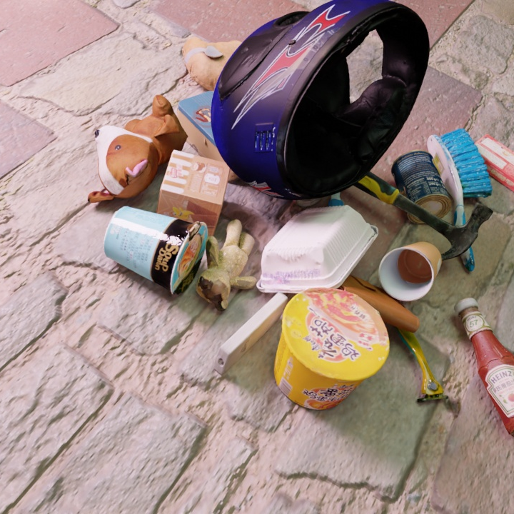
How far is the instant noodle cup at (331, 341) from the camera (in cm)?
84.8
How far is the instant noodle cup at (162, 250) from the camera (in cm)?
92.0
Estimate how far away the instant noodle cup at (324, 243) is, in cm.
94.8
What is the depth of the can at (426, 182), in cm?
112.6
